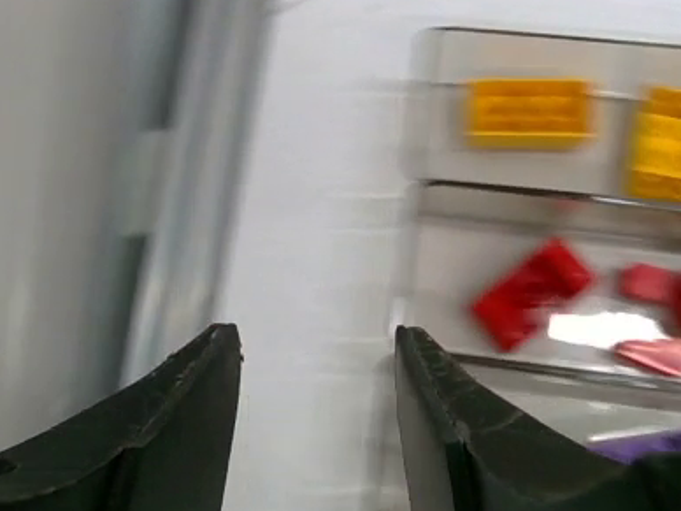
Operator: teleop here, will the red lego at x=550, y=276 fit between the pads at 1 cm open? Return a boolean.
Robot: False
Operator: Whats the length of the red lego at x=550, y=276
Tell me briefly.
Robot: Probably 5.9 cm.
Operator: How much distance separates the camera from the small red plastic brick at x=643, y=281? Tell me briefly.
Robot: Close to 34.8 cm.
